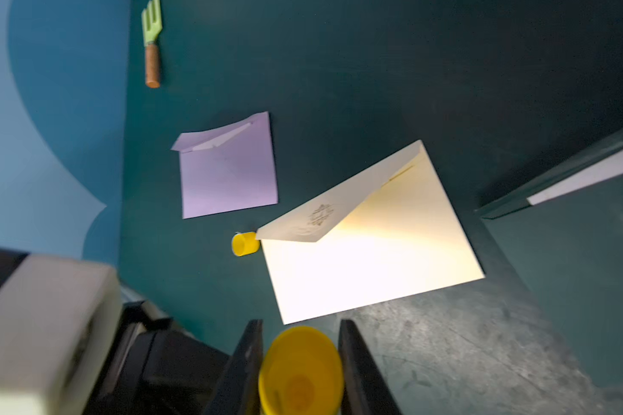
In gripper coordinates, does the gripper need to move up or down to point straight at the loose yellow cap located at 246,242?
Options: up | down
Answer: down
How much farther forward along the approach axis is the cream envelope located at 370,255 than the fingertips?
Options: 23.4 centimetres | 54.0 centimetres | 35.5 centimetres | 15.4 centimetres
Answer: 15.4 centimetres
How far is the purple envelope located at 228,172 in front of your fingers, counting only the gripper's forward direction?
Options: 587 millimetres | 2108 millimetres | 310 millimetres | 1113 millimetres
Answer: 310 millimetres
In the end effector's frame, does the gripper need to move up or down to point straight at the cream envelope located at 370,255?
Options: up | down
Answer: down
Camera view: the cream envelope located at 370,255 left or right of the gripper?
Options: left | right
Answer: right
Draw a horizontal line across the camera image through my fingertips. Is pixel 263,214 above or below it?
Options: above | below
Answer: above
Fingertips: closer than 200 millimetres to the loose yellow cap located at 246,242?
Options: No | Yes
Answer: No
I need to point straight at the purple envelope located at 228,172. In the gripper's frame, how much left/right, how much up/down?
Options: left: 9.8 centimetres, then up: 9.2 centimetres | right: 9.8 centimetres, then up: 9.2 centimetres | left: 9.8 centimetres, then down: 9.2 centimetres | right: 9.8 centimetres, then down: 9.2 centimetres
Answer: left: 9.8 centimetres, then down: 9.2 centimetres
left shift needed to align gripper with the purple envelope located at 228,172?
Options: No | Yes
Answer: Yes
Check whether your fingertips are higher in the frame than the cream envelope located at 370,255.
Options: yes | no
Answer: no
